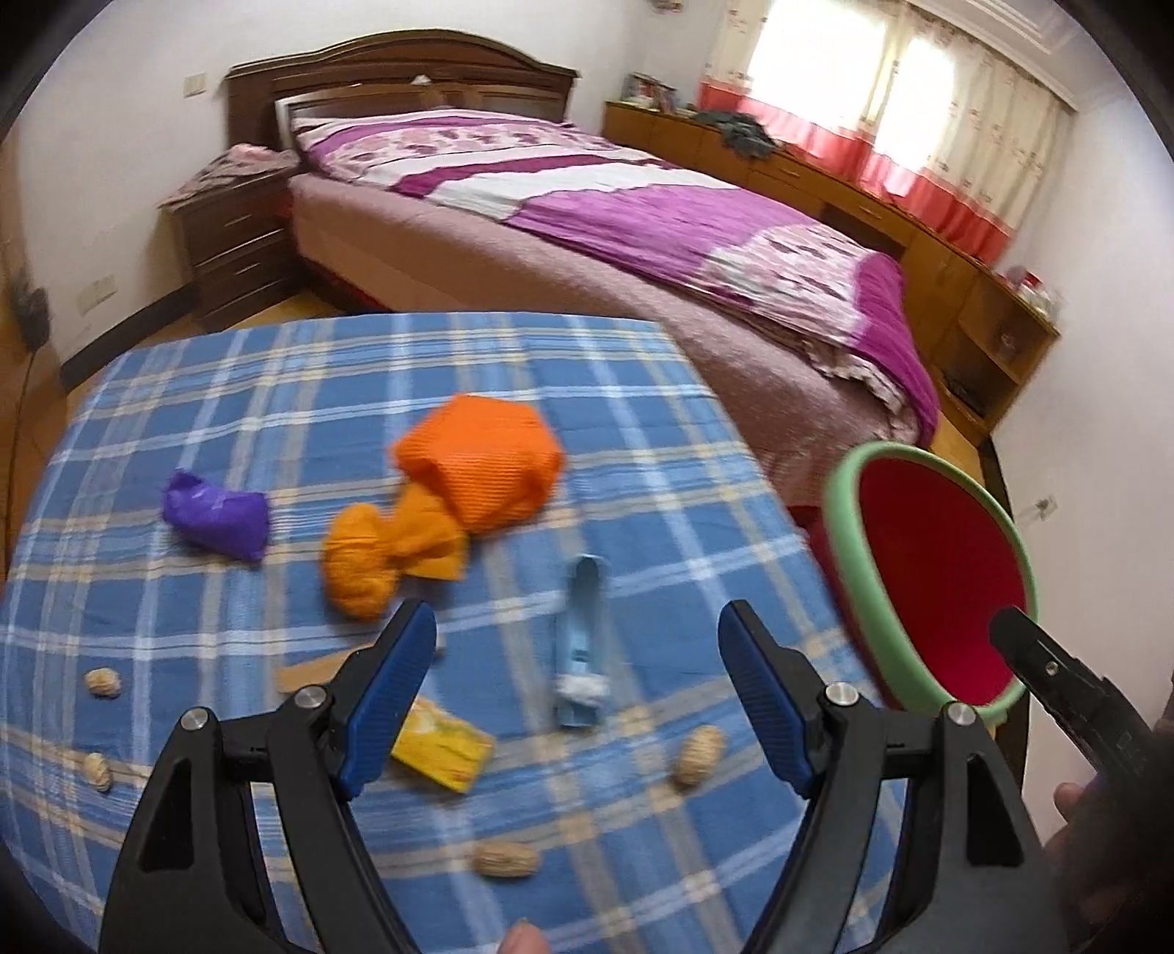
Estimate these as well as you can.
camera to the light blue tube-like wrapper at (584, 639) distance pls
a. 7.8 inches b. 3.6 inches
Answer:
a
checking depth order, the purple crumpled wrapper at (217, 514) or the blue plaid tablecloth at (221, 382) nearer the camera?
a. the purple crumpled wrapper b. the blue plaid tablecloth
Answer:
a
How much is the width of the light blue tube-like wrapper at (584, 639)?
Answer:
0.9 inches
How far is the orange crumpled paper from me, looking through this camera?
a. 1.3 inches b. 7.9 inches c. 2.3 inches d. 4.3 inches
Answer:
b
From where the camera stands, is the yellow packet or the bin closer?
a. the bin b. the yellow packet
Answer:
b
